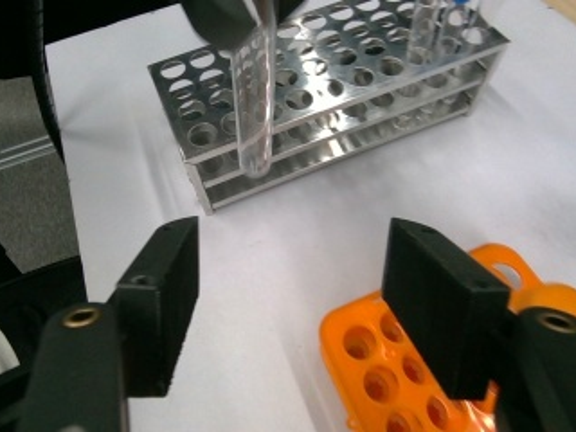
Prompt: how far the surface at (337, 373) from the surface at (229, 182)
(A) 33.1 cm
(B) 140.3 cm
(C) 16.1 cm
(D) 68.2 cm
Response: C

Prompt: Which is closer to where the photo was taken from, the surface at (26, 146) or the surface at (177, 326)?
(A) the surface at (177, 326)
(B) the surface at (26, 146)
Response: A

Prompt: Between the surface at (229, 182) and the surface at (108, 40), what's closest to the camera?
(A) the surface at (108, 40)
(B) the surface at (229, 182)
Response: B

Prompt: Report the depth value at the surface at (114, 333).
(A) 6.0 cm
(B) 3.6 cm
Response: A

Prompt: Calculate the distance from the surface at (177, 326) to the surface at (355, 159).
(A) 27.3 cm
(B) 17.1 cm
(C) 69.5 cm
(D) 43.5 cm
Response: A

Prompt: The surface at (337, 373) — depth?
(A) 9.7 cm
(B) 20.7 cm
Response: B

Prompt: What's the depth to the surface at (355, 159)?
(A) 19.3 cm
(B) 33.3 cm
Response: B

